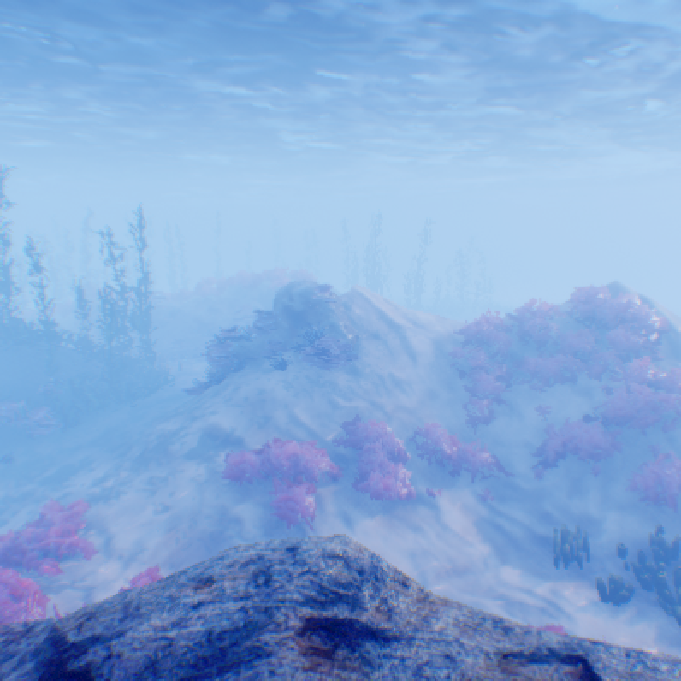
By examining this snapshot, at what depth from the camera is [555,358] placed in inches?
678

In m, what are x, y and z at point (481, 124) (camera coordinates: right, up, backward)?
(8.19, 12.29, -31.36)

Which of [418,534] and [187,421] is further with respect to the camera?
[187,421]

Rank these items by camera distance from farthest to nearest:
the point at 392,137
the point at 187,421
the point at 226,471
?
the point at 392,137 → the point at 187,421 → the point at 226,471

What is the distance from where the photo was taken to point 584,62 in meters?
20.4

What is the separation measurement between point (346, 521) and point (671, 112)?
28.0 metres

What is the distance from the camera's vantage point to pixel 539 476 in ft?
47.2

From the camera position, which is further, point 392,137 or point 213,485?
point 392,137

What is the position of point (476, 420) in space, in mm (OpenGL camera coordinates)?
(4048, -2374, -15741)

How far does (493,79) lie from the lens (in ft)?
74.7

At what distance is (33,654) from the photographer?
14.3 ft

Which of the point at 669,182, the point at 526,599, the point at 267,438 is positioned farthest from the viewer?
the point at 669,182

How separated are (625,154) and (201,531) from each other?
43.1 m

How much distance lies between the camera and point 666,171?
51.5 metres

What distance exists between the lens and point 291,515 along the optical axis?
468 inches

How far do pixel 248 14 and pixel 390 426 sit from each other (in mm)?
12798

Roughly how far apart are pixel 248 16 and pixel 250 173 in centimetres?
3964

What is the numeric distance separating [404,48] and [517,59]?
434 cm

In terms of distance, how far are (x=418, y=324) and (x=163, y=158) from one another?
114ft

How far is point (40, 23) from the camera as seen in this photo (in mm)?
18080

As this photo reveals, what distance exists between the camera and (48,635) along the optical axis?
4515mm

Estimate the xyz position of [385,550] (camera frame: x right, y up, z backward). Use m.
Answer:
(1.03, -4.62, -11.74)
